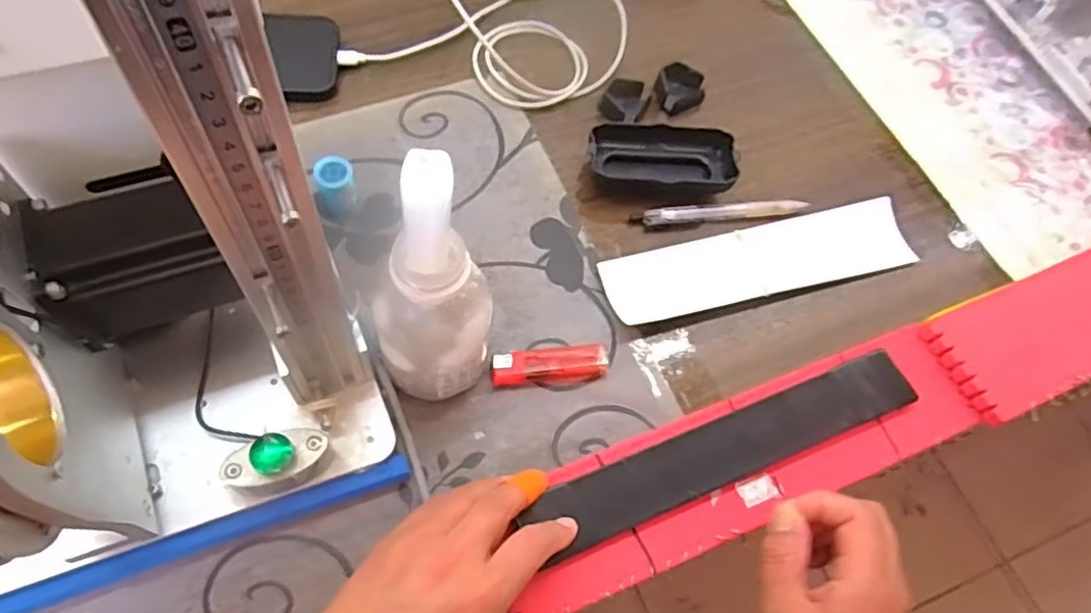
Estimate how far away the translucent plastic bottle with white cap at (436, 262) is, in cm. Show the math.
Opposite edges: (432, 149), (432, 403)
Real size ≈ 13.8 cm
Size in the image = 403 - 149 = 254 px
Focal length ≈ 650 px
Depth = focal length * real size / size in the image = 650 * 13.8 / 254 = 35.3 cm
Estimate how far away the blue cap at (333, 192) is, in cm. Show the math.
Opposite edges: (329, 155), (339, 221)
Real size ≈ 4.8 cm
Size in the image = sqrt((339 - 329)^2 + (221 - 155)^2) = 67 px
Depth = focal length * real size / size in the image = 650 * 4.8 / 67 = 46.6 cm
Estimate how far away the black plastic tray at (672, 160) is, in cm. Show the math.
Opposite edges: (587, 157), (738, 164)
Real size ≈ 11.6 cm
Size in the image = sqrt((738 - 587)^2 + (164 - 157)^2) = 151 px
Depth = focal length * real size / size in the image = 650 * 11.6 / 151 = 49.9 cm
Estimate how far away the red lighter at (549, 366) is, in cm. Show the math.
Opposite edges: (489, 370), (608, 362)
Real size ≈ 8.1 cm
Size in the image = sqrt((608 - 489)^2 + (370 - 362)^2) = 119 px
Depth = focal length * real size / size in the image = 650 * 8.1 / 119 = 44.2 cm
